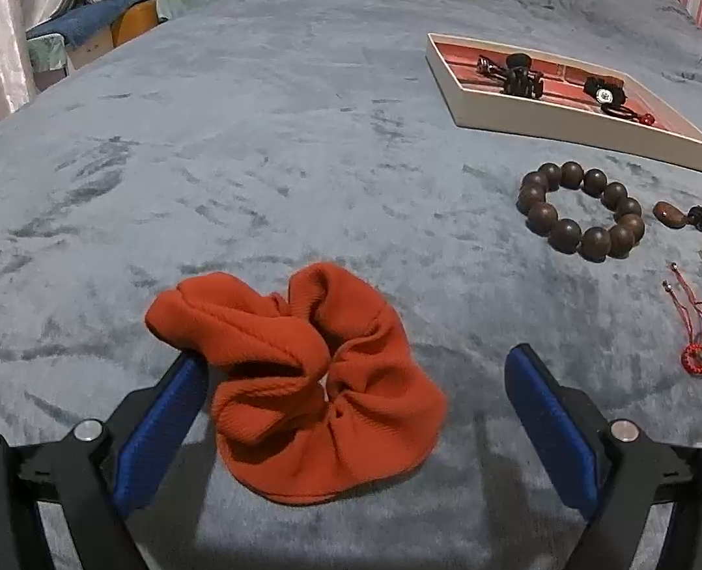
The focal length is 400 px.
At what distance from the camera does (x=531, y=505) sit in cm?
11.8

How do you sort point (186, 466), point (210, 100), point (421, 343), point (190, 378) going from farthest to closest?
point (210, 100) > point (421, 343) > point (186, 466) > point (190, 378)

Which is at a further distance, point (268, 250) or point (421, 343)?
point (268, 250)

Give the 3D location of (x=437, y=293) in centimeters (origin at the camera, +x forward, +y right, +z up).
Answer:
(18.6, 4.0, -0.4)

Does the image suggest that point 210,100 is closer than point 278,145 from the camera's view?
No

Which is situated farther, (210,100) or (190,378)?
(210,100)

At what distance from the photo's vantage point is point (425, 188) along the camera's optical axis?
24.4cm

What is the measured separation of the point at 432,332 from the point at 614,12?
4.913ft

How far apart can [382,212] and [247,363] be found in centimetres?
13.8

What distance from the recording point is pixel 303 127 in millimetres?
294

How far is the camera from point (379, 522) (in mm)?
116

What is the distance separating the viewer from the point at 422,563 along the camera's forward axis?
0.347 feet

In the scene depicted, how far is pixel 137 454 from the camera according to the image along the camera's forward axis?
7.1cm

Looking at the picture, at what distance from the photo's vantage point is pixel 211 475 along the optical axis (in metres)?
0.122

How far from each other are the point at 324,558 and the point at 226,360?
7.1cm

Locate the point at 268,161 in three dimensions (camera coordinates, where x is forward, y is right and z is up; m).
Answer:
(0.256, -0.056, 0.082)

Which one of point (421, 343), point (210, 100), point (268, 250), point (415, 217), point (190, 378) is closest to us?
point (190, 378)

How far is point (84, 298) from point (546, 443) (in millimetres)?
199

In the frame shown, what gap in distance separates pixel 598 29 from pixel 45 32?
2.015 metres

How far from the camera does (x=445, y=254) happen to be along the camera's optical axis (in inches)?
8.05

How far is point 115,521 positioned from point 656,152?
466mm

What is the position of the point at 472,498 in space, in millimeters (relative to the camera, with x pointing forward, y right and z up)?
(122, 42, -76)

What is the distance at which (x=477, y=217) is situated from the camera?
22.7 cm
